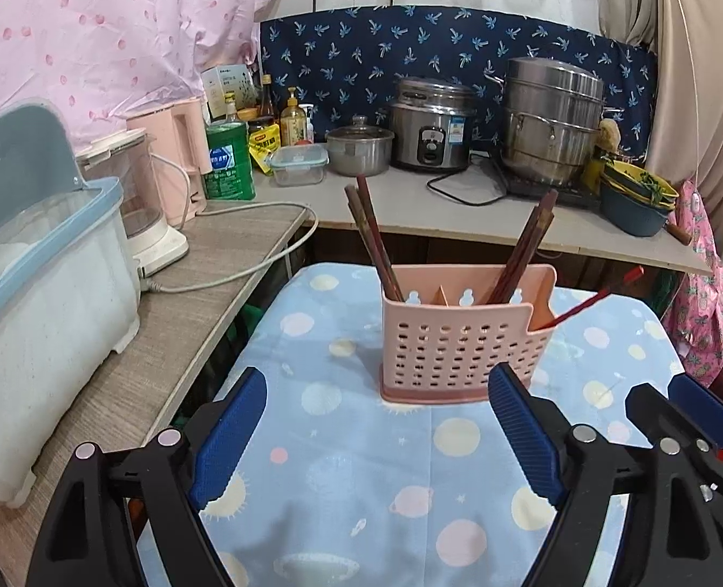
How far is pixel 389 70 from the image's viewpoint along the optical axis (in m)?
0.921

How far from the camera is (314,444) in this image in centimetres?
32.3

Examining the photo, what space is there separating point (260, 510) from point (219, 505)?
4.4 centimetres

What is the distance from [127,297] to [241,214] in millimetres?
349

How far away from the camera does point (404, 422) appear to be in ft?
1.123

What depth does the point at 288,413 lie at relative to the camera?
0.355m

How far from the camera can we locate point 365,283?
1.789ft

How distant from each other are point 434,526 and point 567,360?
0.941 ft

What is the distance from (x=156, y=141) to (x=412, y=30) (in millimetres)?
848

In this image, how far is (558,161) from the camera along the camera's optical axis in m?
0.664

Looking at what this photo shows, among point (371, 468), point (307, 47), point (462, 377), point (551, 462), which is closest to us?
point (551, 462)

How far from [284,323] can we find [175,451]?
1.335 ft

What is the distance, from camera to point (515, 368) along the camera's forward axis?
13.24 inches

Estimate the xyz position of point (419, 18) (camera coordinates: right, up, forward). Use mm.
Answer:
(176, 873, 776)

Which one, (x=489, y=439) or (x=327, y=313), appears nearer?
(x=489, y=439)

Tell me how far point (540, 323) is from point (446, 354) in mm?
122

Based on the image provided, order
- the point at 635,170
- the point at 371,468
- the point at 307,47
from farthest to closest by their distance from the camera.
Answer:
1. the point at 307,47
2. the point at 635,170
3. the point at 371,468

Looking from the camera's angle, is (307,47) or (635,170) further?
(307,47)

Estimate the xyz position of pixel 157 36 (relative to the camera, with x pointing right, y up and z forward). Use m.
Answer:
(-0.484, 0.580, 0.478)

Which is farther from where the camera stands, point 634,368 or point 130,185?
point 130,185

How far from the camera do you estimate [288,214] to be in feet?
2.000

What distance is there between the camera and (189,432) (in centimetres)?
7.8

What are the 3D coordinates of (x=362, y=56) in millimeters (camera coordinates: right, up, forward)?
(-4, 789, 906)
